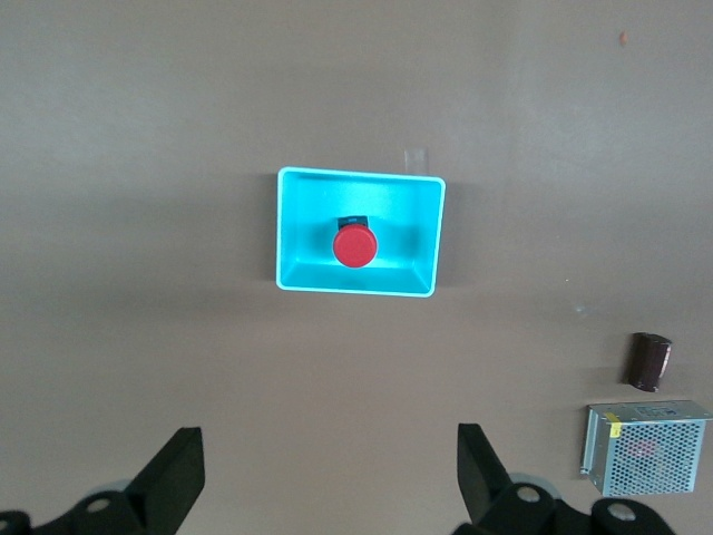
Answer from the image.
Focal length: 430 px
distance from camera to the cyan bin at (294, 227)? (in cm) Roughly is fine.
43 cm
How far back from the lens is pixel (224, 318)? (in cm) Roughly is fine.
47 cm
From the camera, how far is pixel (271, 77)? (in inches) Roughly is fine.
16 in
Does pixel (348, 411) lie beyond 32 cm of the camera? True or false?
True
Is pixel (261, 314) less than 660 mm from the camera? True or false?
True
